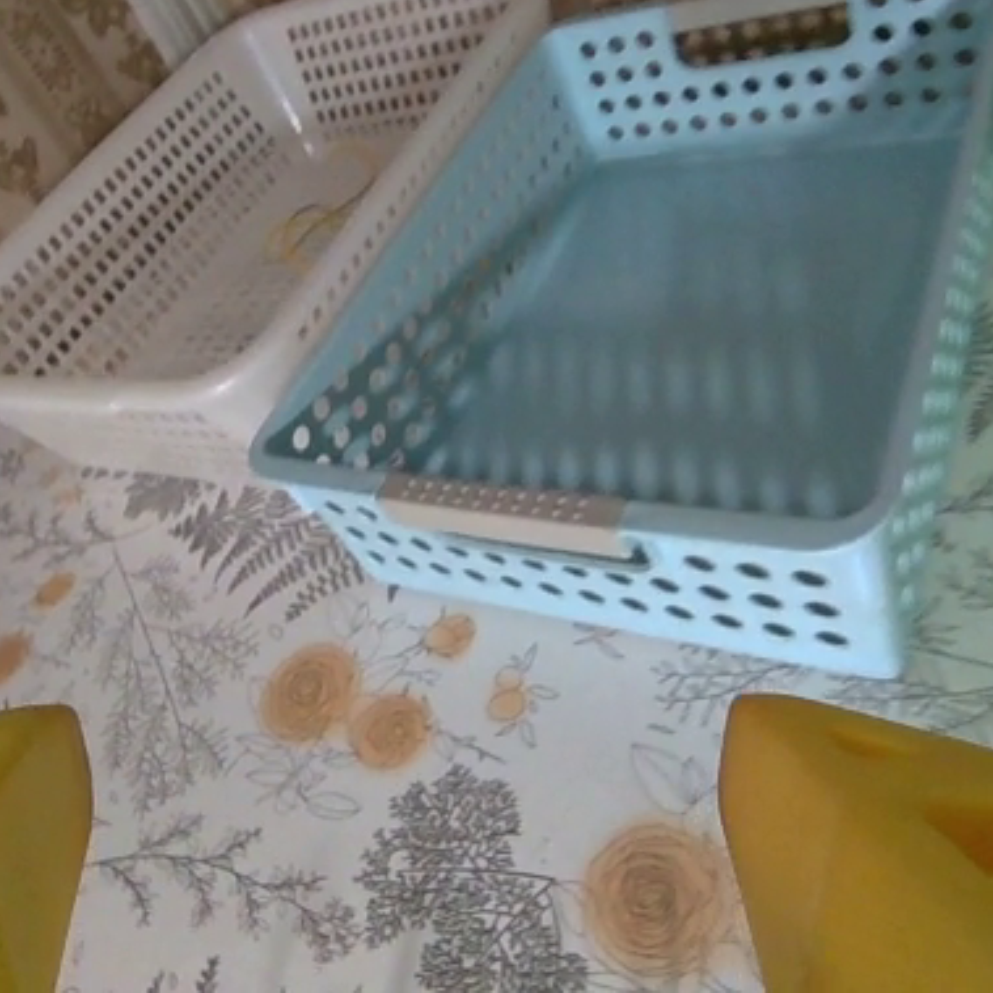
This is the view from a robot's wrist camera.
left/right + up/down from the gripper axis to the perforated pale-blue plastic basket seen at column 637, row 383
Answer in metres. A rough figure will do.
right: 0.10 metres, down: 0.11 metres
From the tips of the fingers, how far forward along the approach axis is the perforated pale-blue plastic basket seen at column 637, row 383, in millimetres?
302 millimetres
